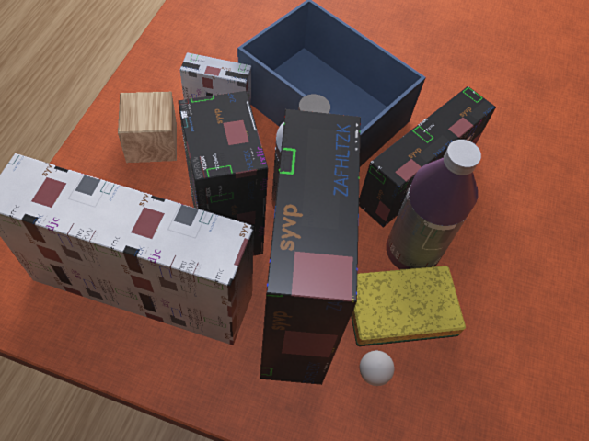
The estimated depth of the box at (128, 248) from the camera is 49.8 centimetres.
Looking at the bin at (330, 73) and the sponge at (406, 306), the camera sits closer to the sponge.
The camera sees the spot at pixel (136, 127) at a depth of 67.9 centimetres.
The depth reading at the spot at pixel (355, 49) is 76.7 centimetres.
